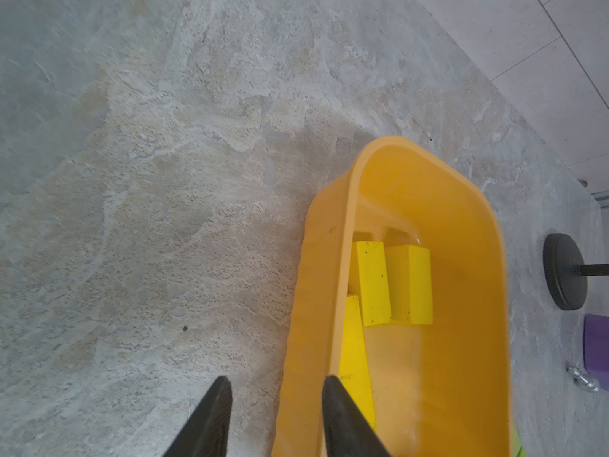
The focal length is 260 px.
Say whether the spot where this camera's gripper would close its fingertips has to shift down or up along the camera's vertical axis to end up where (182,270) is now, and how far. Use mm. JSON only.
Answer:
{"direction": "up", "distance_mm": 31}

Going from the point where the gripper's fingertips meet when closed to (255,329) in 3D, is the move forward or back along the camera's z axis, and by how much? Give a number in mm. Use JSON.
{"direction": "forward", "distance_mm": 69}

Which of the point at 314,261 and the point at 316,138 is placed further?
the point at 316,138

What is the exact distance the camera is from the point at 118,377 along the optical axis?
4.66 inches

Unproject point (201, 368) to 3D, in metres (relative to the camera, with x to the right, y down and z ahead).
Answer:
(-0.060, 0.076, 0.140)

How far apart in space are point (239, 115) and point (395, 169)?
0.126m

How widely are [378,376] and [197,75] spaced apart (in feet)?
0.820

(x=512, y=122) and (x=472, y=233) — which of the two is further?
(x=512, y=122)

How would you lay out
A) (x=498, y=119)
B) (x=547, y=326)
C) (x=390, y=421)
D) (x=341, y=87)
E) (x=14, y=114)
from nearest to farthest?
(x=14, y=114) < (x=390, y=421) < (x=341, y=87) < (x=547, y=326) < (x=498, y=119)

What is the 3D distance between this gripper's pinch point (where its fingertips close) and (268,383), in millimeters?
80

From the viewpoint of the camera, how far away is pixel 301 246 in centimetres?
19.1

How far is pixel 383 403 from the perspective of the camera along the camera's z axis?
0.207 m

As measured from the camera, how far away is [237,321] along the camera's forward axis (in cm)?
15.6

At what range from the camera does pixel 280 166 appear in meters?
0.194

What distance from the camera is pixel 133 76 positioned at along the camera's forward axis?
147 mm

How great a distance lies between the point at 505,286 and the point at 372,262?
121mm

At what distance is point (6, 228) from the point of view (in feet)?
0.344

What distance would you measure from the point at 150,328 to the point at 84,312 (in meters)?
0.031

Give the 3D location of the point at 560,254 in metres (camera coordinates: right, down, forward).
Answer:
(0.379, 0.038, 0.425)

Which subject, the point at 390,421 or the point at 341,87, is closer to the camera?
the point at 390,421

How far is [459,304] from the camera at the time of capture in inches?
9.73

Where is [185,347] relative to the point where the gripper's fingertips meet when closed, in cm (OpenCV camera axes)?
(-5.8, 0.9, 4.5)

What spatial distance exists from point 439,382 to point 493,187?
0.869 feet

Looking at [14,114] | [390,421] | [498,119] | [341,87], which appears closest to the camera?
[14,114]

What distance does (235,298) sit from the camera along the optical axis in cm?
15.8

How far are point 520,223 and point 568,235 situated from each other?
0.122m

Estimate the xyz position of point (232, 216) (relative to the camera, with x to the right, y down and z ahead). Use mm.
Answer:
(-49, -7, 166)
